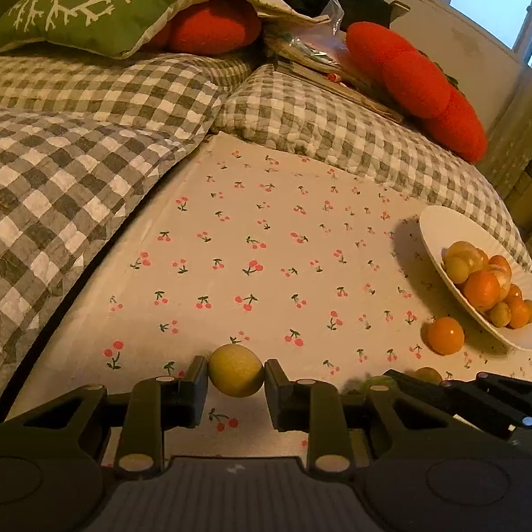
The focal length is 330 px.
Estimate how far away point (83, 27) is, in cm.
27.9
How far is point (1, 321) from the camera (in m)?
0.145
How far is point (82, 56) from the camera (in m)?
0.342
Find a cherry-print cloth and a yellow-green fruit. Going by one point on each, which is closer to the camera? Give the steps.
Cherry-print cloth: at (288, 256), depth ~ 27.7 cm
Yellow-green fruit: at (236, 371), depth ~ 14.4 cm
Compare the depths: 14.4 < 27.7
Answer: yellow-green fruit
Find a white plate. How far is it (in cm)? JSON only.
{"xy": [445, 226], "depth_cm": 33.9}
